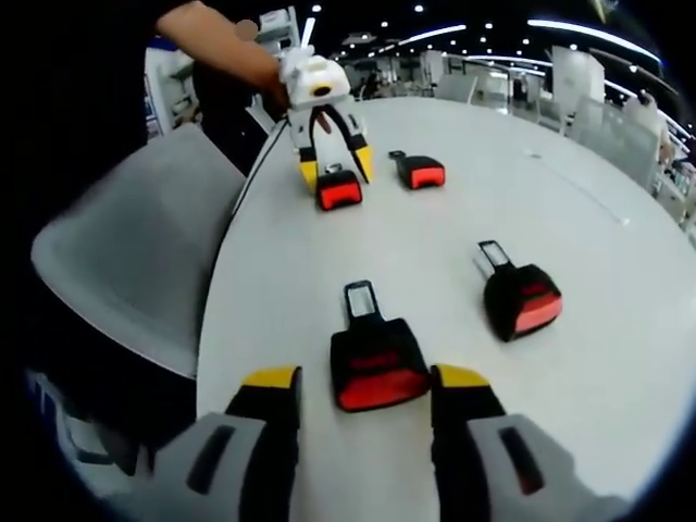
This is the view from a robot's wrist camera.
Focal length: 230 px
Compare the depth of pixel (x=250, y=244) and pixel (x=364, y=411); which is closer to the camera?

Pixel (x=364, y=411)

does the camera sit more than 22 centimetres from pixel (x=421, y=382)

No

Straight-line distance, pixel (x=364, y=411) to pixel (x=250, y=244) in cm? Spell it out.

Twenty-one centimetres

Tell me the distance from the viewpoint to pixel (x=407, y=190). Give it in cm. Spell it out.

Twenty-seven centimetres

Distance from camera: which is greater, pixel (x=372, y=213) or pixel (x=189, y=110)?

Pixel (x=189, y=110)

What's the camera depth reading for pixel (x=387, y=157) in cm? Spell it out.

Thirty-seven centimetres

